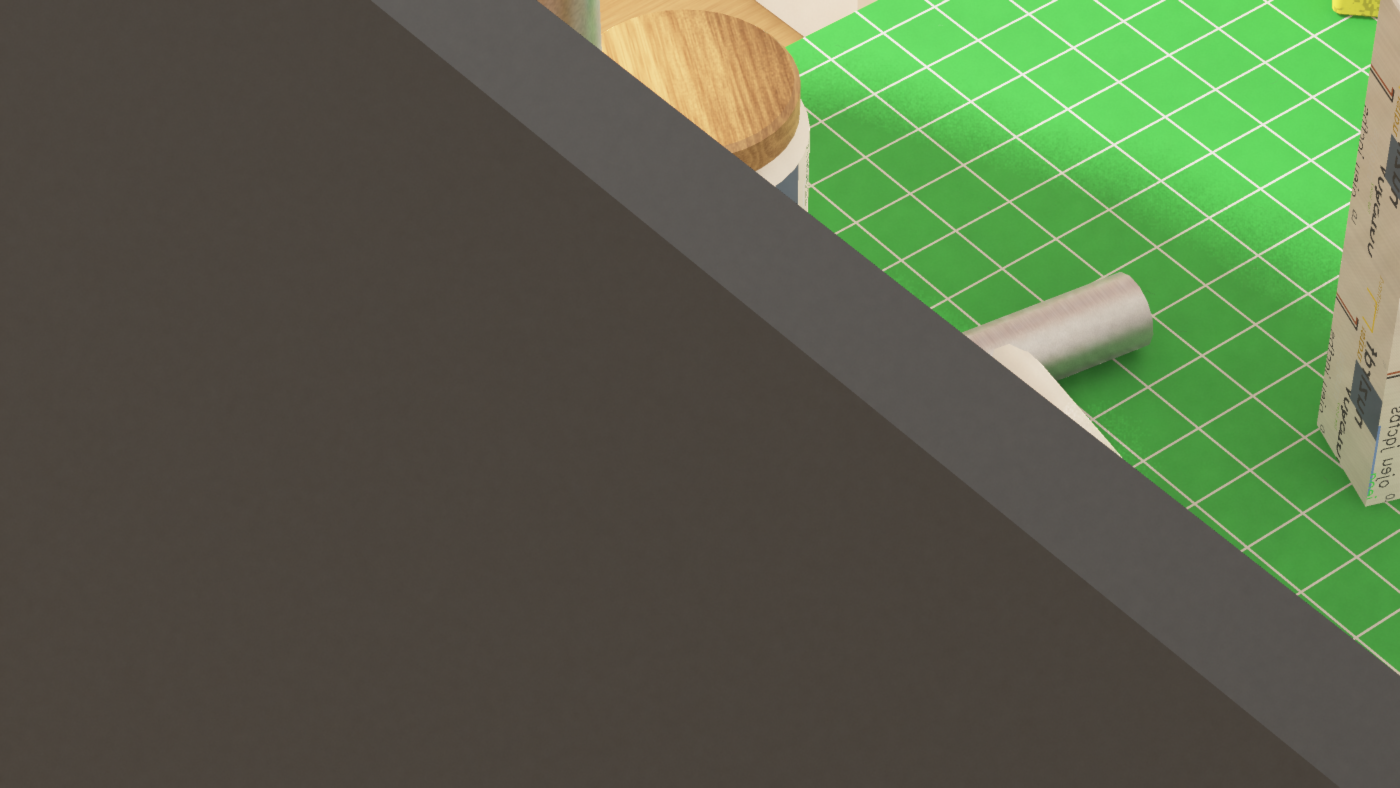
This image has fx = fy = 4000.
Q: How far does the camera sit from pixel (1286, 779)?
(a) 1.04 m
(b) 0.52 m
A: (b) 0.52 m
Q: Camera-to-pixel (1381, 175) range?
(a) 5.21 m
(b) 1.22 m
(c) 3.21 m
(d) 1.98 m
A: (b) 1.22 m
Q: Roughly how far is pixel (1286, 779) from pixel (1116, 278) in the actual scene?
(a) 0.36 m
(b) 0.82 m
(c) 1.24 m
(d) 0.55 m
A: (b) 0.82 m
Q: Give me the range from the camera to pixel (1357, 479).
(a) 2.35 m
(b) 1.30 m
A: (b) 1.30 m
